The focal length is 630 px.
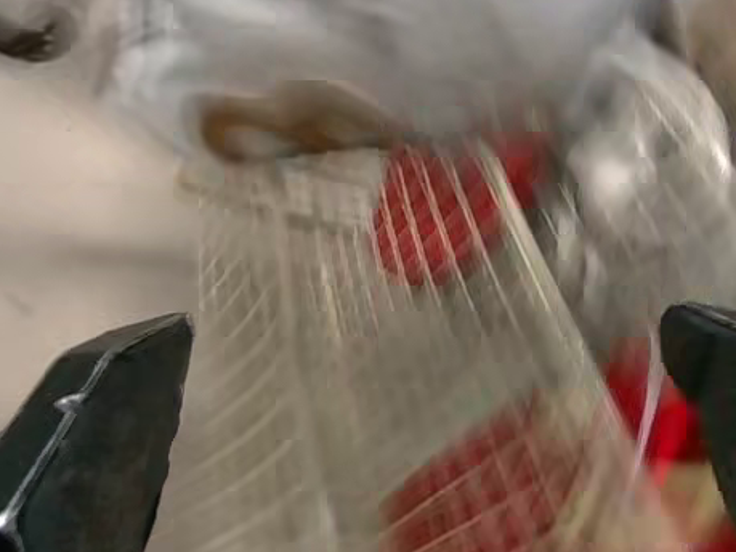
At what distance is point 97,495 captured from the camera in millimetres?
70

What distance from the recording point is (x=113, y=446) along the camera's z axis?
0.074 m

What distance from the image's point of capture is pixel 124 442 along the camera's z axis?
0.077 meters

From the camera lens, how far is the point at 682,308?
0.095 meters

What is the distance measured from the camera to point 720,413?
0.086 m

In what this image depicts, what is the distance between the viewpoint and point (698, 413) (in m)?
0.094

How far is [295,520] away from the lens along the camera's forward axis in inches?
9.57

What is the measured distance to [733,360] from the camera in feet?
0.268
